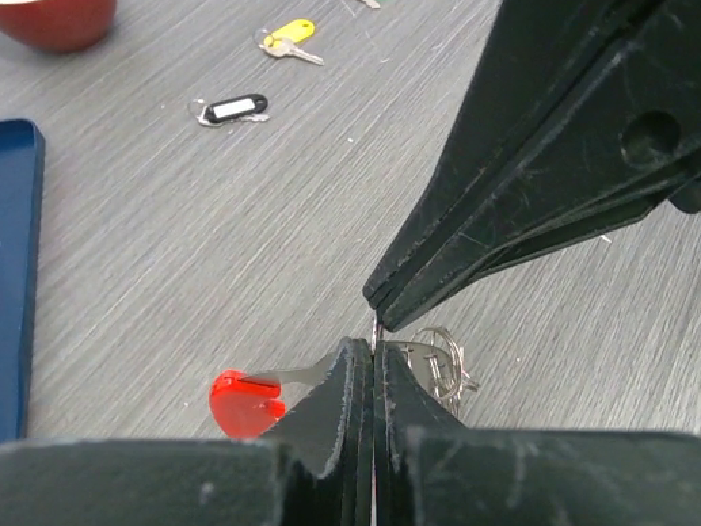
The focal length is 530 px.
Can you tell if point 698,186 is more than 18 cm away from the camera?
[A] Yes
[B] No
[B] No
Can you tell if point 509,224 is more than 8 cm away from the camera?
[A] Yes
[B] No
[A] Yes
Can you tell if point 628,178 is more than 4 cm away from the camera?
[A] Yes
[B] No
[A] Yes
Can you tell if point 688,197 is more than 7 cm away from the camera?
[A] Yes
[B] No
[A] Yes
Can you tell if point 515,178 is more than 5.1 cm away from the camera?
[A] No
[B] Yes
[B] Yes
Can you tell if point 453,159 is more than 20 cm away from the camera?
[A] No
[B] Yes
[A] No
